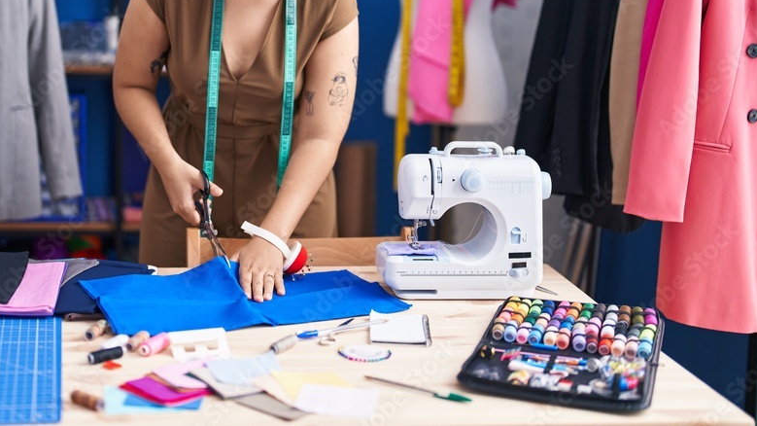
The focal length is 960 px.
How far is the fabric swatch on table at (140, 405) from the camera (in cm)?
135.4
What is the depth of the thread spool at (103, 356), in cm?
149.3
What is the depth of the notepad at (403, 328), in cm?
166.1
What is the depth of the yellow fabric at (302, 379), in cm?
145.0
